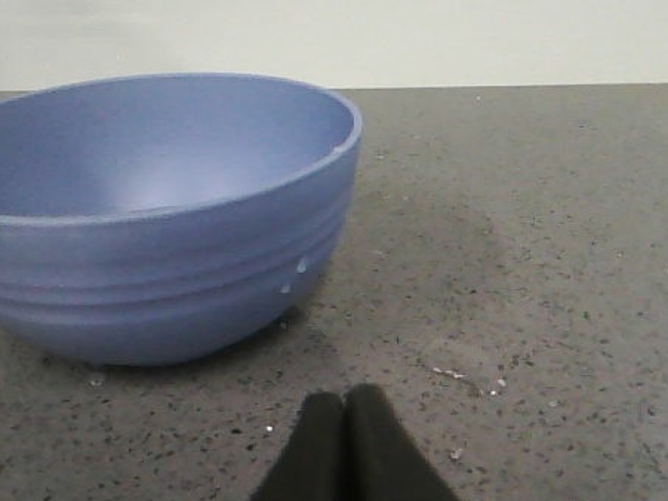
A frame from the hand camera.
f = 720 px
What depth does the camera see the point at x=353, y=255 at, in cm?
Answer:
approx. 31.7 centimetres
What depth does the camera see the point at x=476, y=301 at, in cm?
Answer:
approx. 28.0 centimetres
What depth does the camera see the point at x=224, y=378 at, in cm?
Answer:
approx. 24.2 centimetres
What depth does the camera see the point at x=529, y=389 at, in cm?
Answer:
approx. 23.3 centimetres
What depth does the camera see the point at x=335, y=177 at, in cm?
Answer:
approx. 21.4 centimetres
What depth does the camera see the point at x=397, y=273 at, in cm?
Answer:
approx. 30.2 centimetres
